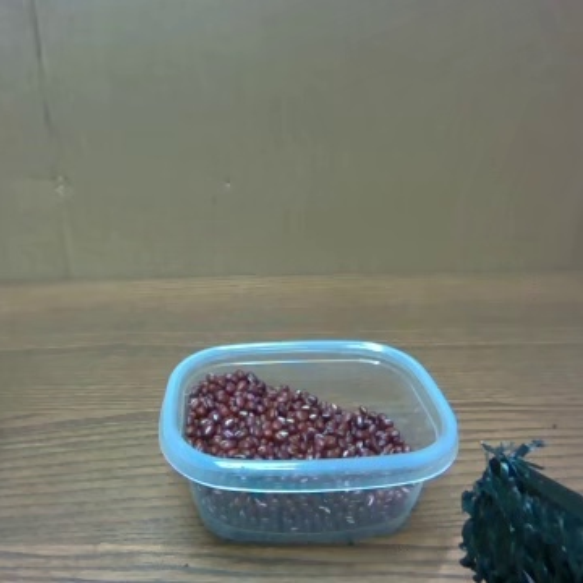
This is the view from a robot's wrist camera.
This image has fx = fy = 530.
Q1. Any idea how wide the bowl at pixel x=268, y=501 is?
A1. 0.152 metres

